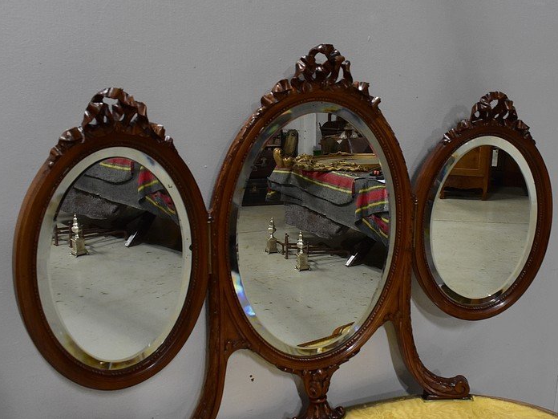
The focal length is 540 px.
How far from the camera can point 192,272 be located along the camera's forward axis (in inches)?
44.5

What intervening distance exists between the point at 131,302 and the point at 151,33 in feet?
1.74

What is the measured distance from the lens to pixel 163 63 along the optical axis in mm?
1074

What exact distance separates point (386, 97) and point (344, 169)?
22cm

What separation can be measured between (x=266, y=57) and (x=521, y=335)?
4.02 ft

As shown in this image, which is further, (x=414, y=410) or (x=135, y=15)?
(x=414, y=410)

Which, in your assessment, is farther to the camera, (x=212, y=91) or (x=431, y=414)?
(x=431, y=414)

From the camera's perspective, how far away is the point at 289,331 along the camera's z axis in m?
1.27

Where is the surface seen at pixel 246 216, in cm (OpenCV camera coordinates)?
(-7, 1, 118)

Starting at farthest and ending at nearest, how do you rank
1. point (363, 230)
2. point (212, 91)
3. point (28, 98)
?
1. point (363, 230)
2. point (212, 91)
3. point (28, 98)

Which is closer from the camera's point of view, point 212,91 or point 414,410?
point 212,91

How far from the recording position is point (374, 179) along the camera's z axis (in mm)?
1342

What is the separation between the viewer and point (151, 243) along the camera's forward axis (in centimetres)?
109

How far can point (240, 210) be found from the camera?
3.84 feet

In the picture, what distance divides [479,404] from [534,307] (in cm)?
44

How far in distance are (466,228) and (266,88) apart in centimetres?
71

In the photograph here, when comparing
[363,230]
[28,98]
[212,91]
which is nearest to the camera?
[28,98]

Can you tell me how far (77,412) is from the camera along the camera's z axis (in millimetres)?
1076

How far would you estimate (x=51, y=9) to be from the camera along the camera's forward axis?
0.96 meters

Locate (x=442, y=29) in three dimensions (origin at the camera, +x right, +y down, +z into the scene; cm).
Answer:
(42, -46, 141)

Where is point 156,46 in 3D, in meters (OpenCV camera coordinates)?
(-0.24, -0.32, 1.06)

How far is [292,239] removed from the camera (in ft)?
4.07

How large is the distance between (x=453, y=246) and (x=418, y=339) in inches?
11.0
